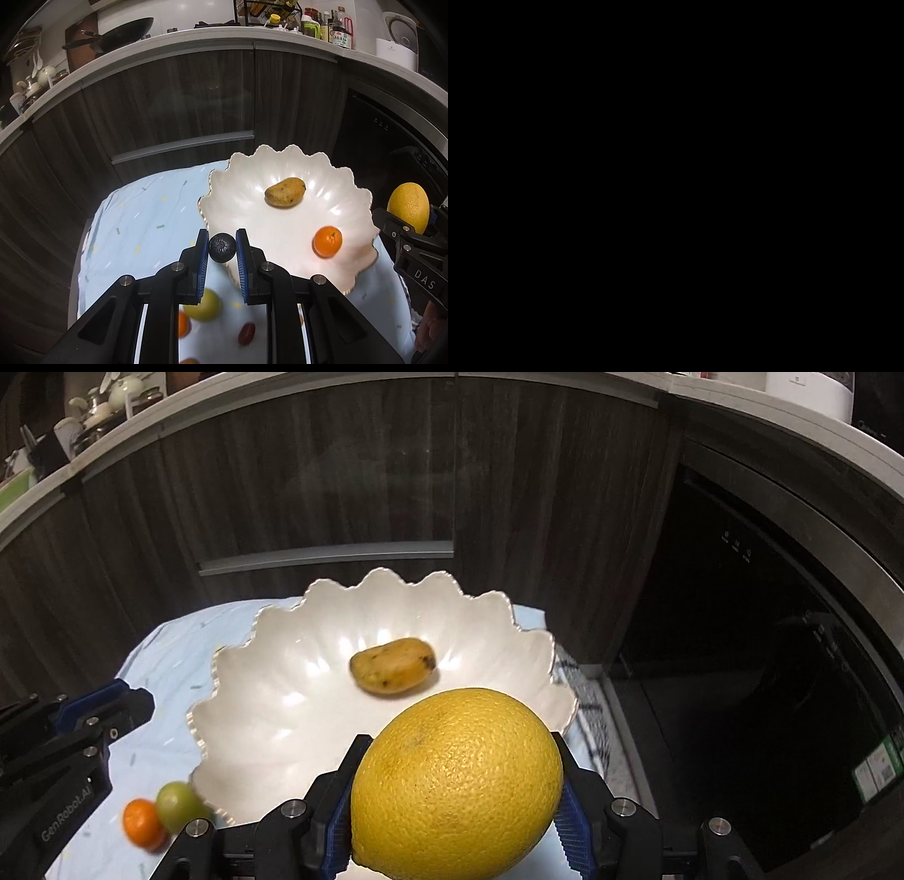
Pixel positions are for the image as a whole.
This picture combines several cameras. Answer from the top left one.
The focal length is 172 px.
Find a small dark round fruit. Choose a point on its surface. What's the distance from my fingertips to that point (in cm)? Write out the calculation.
Where the fingertips would meet: at (221, 235), depth ≈ 13.1 cm
Small dark round fruit: at (223, 249), depth ≈ 11.0 cm
Forward = object depth − fingertip depth = 11.0 − 13.1 = -2.1 cm
Right of the fingertips ≈ 0.1 cm
Down from the fingertips ≈ 0.5 cm
Total distance = √(forward² + right² + down²) = √((-2.1)² + 0.1² + 0.5²) = 2.2 cm
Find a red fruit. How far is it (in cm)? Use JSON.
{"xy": [246, 332], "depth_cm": 15.2}
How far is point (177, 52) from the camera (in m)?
0.37
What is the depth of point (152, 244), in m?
0.26
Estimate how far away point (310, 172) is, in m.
0.30
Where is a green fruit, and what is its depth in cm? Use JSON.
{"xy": [205, 307], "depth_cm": 16.2}
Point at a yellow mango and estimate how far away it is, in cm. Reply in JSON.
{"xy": [285, 192], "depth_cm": 27.3}
